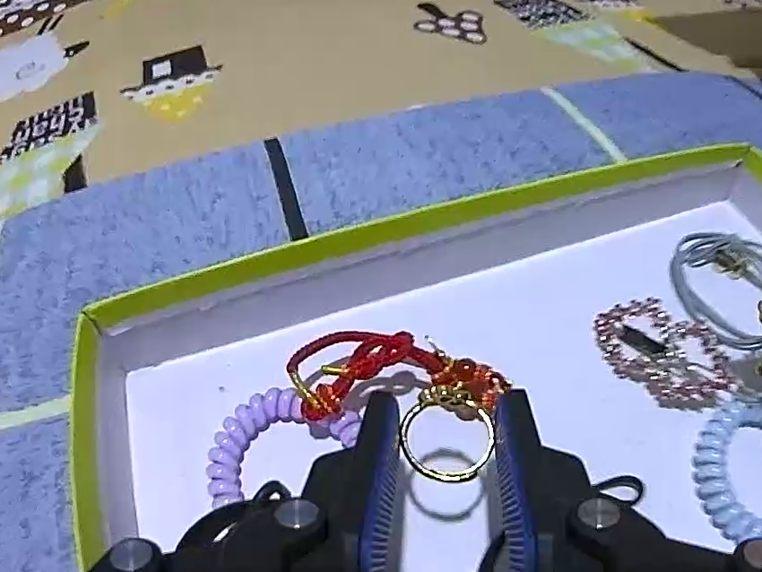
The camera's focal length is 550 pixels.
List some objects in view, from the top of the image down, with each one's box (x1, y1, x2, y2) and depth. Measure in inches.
- red braided bracelet: [287, 331, 510, 420]; 6.0 in
- purple spiral hair tie: [206, 387, 360, 508]; 5.7 in

